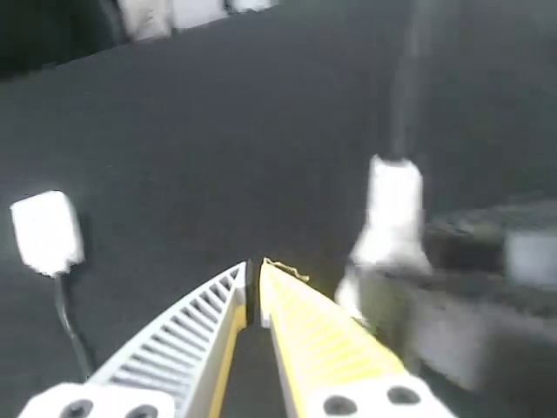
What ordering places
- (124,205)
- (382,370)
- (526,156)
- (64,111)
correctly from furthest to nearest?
(64,111) → (526,156) → (124,205) → (382,370)

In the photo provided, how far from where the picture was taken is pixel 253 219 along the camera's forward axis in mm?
292

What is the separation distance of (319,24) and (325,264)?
32.2 centimetres

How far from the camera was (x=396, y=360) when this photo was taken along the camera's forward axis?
3.56 inches

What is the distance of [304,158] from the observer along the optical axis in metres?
0.331

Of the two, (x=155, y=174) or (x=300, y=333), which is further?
(x=155, y=174)

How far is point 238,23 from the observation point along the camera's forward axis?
0.470 meters

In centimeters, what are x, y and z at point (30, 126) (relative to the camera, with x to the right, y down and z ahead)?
(-21.6, -6.9, 36.1)

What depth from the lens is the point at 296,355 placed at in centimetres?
9.2

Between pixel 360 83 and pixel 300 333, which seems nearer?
pixel 300 333

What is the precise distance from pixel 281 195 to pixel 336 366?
0.223m

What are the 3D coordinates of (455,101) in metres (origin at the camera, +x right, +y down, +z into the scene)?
(0.177, -0.096, 0.377)

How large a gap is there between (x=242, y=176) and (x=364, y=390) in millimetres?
254

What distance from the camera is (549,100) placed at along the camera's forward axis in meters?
0.376

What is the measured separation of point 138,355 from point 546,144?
37.4cm

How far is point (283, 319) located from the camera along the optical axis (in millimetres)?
106

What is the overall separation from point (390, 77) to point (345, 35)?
0.089 m

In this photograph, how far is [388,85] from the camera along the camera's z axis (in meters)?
0.393

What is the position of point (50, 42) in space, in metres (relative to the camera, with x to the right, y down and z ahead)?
(-0.312, -0.231, 0.569)

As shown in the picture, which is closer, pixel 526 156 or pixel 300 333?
pixel 300 333

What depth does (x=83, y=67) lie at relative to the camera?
41.9 centimetres

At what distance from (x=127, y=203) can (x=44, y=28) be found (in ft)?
1.329

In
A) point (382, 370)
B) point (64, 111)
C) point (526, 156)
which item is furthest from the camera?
point (64, 111)
